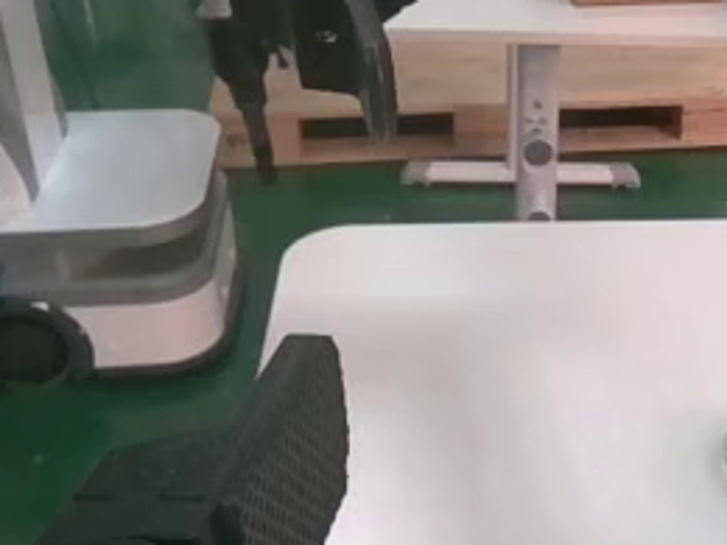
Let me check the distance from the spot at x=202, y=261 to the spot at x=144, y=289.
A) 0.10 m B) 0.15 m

A)

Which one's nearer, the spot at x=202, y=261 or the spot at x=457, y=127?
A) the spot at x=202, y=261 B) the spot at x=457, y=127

A)

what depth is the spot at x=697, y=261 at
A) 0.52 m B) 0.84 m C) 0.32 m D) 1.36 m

B)

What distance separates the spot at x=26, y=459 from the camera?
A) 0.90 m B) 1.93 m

B)

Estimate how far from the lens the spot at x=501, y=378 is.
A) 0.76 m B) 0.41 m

A)

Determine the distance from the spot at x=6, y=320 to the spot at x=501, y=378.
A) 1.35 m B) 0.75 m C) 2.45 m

A)

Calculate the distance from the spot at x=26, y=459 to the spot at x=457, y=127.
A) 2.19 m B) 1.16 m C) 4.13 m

B)

